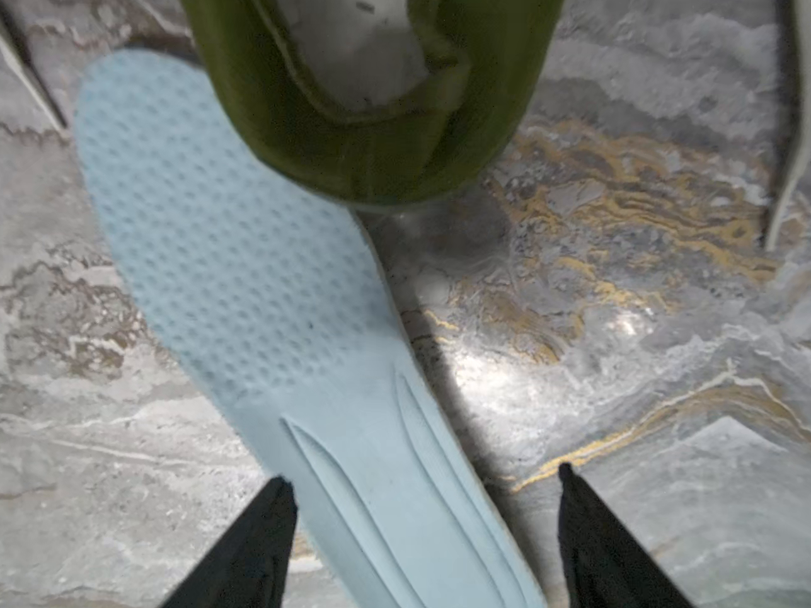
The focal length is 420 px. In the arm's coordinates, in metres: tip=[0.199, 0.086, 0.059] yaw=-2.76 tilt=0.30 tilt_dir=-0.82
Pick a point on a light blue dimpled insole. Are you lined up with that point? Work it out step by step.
Light blue dimpled insole: pixel (247, 263)
Spot straight below the gripper: (447, 390)
Gap right in the picture ≈ -0.067 m
Gap up in the picture ≈ 0.041 m
Picture right, in the arm's axes = (cos(yaw), sin(yaw)) = (cos(-2.76), sin(-2.76)) = (-0.928, -0.372)
Picture up, in the arm's axes = (-sin(yaw), cos(yaw)) = (0.372, -0.928)
Move = gap right × picture right + gap up × picture up = -0.067 × (-0.928, -0.372) + 0.041 × (0.372, -0.928) = (0.077, -0.013) m
New position = tip + move = (0.199, 0.086) + (0.077, -0.013) = (0.276, 0.073) m
Length of the move = √(0.077² + (-0.013)²) = 0.078 m
Lined up (within 0.02 m)? 0.078 ≥ 0.02, so no
